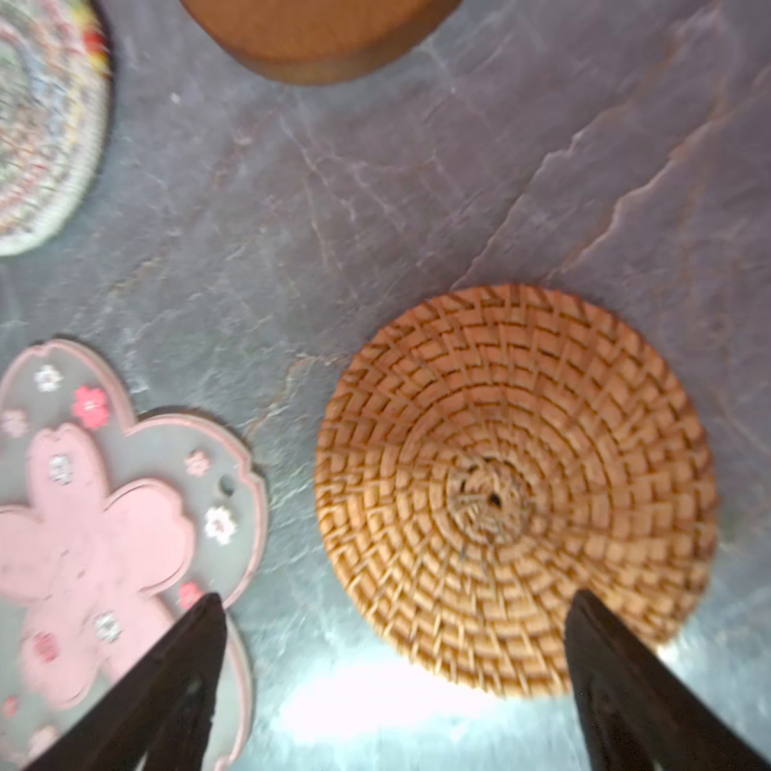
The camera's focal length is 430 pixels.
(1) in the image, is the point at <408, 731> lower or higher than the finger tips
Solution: lower
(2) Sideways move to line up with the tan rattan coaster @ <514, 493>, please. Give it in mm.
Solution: right: 36
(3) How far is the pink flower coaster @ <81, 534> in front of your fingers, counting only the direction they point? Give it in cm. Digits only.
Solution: 5.7
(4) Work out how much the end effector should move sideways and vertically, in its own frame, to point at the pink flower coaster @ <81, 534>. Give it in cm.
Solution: left: 11.2; down: 3.3
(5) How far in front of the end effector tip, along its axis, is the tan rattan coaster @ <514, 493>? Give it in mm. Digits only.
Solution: 30
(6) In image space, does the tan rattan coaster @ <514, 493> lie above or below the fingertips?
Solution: above
